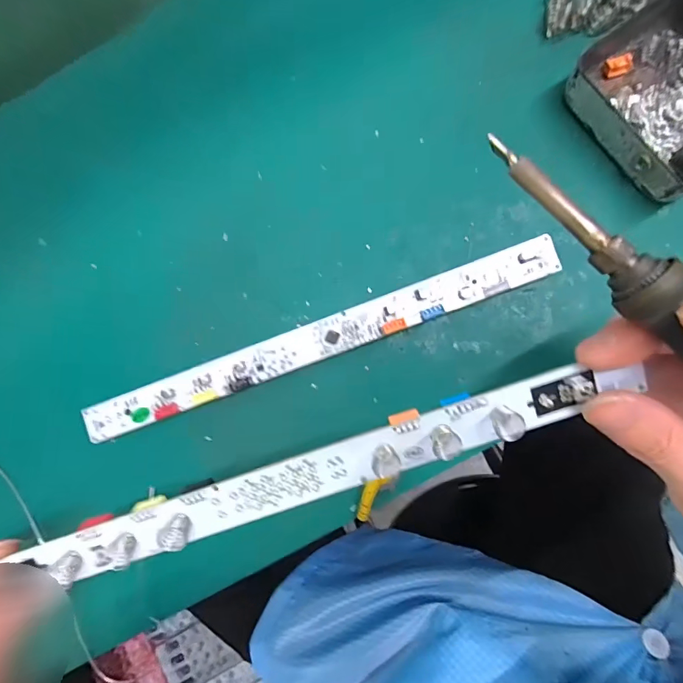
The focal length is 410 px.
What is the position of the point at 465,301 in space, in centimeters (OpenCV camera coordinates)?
(7.0, -2.2, 23.2)

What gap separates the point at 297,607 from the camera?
42.0 centimetres

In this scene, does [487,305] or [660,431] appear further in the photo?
[487,305]

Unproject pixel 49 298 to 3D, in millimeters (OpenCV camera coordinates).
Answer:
(-193, -28, 273)

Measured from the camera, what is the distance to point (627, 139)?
0.22 meters

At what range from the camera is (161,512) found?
17.8cm

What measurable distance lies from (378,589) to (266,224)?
0.37 m

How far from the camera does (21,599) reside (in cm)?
18.5

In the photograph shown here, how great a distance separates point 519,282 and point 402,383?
0.09 m

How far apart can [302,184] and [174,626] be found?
801 mm

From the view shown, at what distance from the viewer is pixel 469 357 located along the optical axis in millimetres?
240

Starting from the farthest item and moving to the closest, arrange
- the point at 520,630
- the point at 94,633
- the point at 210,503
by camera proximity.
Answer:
the point at 520,630 → the point at 94,633 → the point at 210,503

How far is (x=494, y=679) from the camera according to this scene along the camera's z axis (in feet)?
1.06

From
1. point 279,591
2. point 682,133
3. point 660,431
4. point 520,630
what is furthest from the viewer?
point 279,591

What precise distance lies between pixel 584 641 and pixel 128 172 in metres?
0.50

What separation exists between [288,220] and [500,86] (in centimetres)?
15.0

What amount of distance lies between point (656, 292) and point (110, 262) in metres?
0.29

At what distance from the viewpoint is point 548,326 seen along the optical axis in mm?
237

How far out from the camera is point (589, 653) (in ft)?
1.10

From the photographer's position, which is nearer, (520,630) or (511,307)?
(511,307)

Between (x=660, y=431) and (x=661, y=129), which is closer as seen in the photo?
(x=660, y=431)

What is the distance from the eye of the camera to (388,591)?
412mm

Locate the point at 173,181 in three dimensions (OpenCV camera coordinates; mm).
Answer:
(-109, -103, 268)
